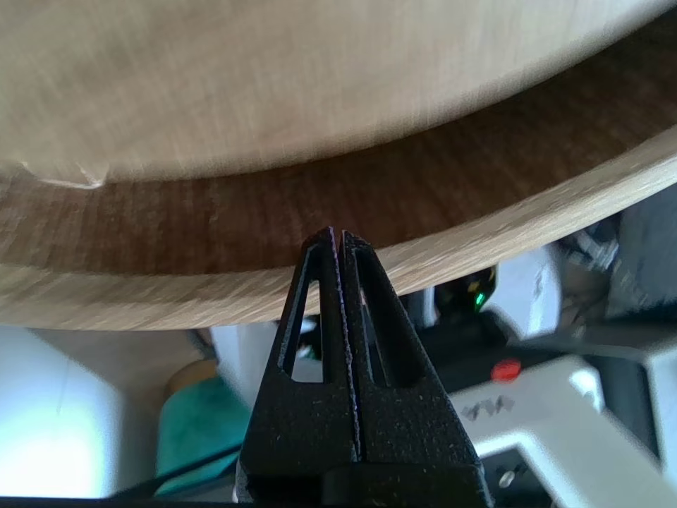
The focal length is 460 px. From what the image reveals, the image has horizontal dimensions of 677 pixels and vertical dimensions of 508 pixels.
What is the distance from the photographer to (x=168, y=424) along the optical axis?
3.284ft

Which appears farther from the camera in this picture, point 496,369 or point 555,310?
point 555,310

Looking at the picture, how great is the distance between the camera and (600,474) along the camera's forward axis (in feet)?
0.89

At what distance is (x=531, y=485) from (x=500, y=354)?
0.11m

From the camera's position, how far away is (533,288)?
775 mm

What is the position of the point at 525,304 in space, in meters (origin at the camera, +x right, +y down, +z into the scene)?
(0.307, 0.084, 0.784)

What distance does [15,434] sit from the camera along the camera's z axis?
75.7cm

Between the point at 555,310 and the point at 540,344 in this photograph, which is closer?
the point at 540,344

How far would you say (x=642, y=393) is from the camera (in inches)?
13.44

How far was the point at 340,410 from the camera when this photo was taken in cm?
7.8

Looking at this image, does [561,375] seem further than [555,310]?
No

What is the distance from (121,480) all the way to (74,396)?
21.9cm

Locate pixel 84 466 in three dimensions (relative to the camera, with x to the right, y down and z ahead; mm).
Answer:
(-521, 435, 884)

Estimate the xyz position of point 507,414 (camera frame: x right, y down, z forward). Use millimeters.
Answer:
(118, 114, 332)

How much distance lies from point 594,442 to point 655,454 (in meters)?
0.10

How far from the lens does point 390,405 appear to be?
79 mm

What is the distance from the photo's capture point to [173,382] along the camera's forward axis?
1.09m

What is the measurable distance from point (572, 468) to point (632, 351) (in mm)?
114

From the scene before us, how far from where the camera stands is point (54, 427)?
847 millimetres

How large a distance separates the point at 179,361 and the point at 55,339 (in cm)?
27.5

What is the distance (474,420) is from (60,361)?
923mm
